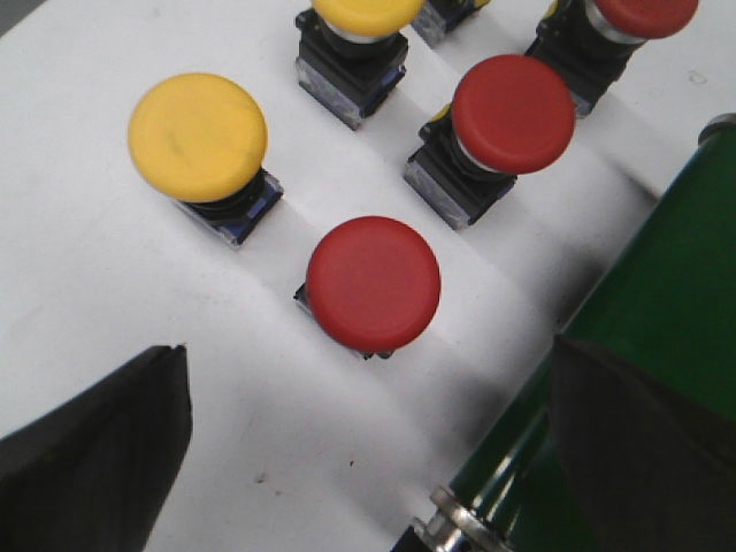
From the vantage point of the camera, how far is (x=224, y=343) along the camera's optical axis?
0.721ft

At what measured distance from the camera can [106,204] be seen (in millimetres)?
225

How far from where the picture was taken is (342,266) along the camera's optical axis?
155 millimetres

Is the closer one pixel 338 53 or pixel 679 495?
pixel 679 495

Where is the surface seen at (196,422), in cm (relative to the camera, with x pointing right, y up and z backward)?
(-6.5, -6.5, -21.3)

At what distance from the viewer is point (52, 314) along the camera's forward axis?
0.215 metres

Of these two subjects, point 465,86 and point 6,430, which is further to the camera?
point 6,430

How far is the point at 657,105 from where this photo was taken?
10.36 inches

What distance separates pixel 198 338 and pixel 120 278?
0.125 feet

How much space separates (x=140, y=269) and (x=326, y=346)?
0.257 ft

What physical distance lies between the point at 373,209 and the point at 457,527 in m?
0.127

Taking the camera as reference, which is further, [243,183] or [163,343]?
[163,343]

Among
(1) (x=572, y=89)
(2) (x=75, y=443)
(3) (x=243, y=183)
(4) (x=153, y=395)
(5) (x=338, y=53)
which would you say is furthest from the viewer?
(1) (x=572, y=89)

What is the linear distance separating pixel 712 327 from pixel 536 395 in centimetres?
5.8

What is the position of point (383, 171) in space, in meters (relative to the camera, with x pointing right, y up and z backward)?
(0.006, 0.034, -0.241)

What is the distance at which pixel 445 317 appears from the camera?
232mm

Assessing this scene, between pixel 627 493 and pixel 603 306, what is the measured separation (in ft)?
0.314

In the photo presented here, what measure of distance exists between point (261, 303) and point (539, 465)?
0.391 feet

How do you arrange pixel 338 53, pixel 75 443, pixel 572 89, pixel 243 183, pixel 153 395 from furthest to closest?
pixel 572 89 > pixel 338 53 > pixel 243 183 > pixel 153 395 > pixel 75 443

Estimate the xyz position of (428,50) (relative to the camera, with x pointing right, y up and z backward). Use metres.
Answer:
(0.027, 0.090, -0.255)

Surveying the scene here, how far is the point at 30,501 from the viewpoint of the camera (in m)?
0.063

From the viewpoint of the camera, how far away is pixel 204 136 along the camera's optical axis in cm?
15.9

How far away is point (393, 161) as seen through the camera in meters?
0.243
